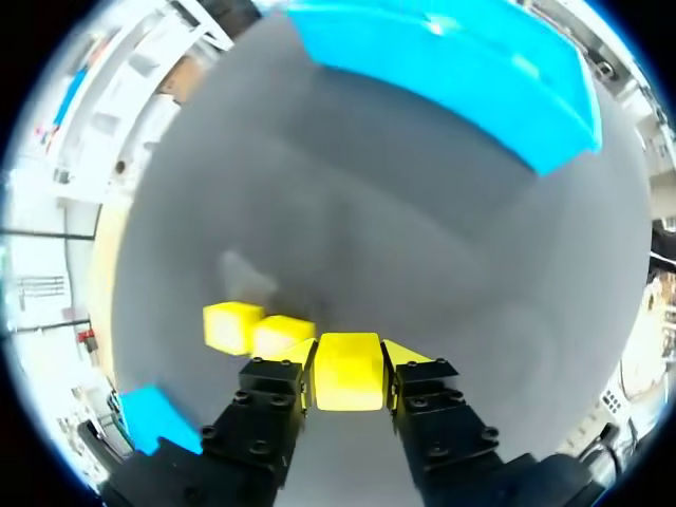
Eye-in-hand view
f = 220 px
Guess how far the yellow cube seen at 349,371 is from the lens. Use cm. 9.6 centimeters
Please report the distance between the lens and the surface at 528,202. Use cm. 12.5 centimeters
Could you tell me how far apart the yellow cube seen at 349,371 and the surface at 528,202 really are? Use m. 0.171 meters
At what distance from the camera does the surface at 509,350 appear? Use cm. 12.7 centimeters
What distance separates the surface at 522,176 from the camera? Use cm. 12.6 centimeters
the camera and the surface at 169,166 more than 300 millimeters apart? nope
